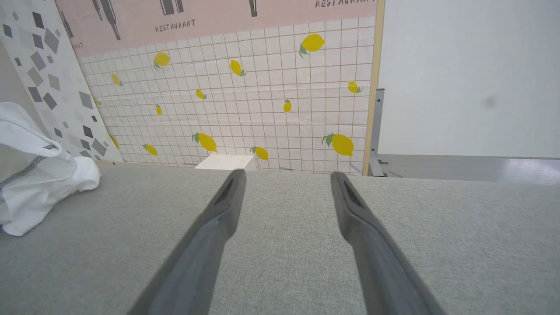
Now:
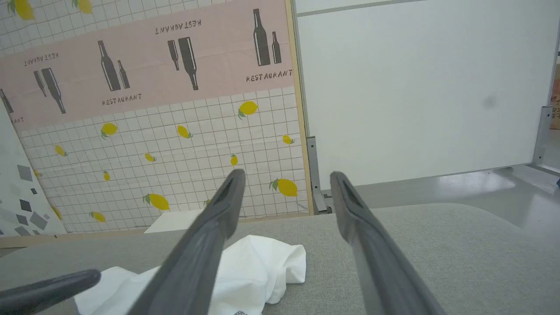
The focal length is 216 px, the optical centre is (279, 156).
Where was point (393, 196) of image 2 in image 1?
[465, 173]
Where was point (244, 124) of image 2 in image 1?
[304, 63]
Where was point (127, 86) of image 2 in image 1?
[180, 10]
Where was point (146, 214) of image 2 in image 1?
[194, 153]
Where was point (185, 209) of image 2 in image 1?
[232, 153]
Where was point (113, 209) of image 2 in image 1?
[165, 144]
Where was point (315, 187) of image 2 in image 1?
[372, 149]
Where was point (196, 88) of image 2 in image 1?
[254, 14]
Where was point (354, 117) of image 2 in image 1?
[441, 69]
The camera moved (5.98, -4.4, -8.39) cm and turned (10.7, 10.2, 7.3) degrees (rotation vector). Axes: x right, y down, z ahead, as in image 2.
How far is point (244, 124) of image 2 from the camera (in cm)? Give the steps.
In image 1: (304, 63)
Lens distortion: small
Corrected for the turn = (304, 63) rotated by (-10.7, -10.2, -7.3) degrees = (256, 108)
Disparity in y = 108 - 124 = -16 px
Pixels from centre = 108 - 156 = -48 px
Depth = (focal length * move down - pixels from centre * move ahead) / disparity = (216 * (-4.4) - (-48) * (-8.39)) / (-16) = (-950.4 - 402.72) / (-16) = -1353.12 / (-16) = 84.6 cm
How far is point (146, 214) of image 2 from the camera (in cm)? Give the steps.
In image 1: (194, 153)
Lens distortion: small
Corrected for the turn = (194, 153) rotated by (-10.7, -10.2, -7.3) degrees = (146, 210)
Disparity in y = 210 - 214 = -4 px, too small to triangulate
Depth by eye ~ 100.6 cm
